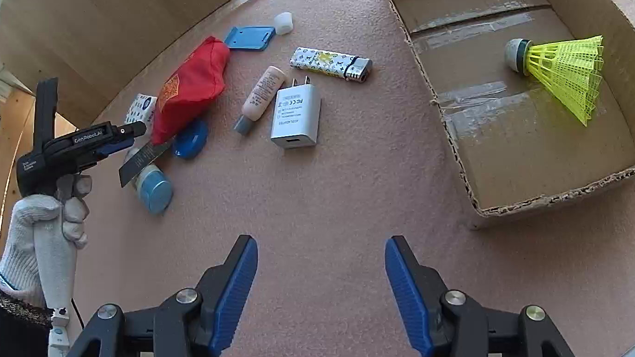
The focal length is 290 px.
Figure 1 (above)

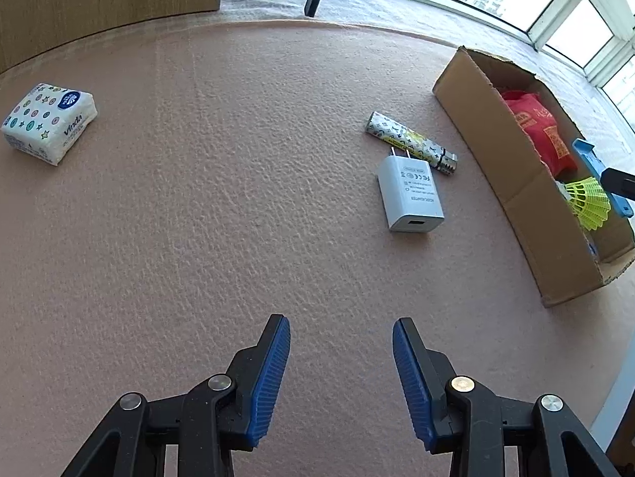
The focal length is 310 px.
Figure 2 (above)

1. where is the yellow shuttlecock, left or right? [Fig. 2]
Right
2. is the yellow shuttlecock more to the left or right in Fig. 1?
Right
